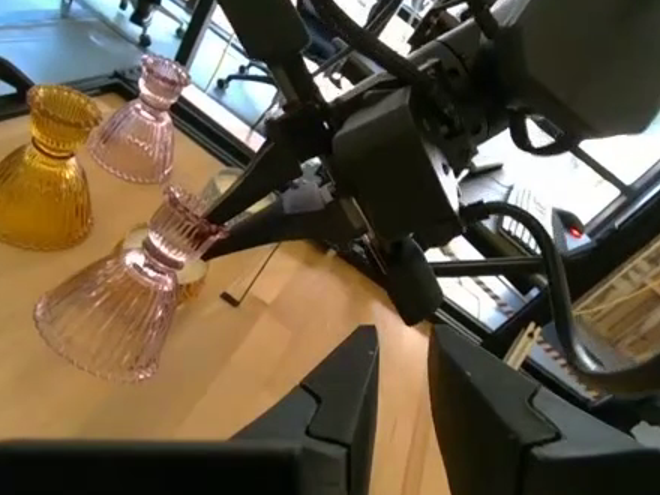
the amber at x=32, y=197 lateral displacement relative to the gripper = Left 0.210 m.
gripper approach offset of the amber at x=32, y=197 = 0.194 m.
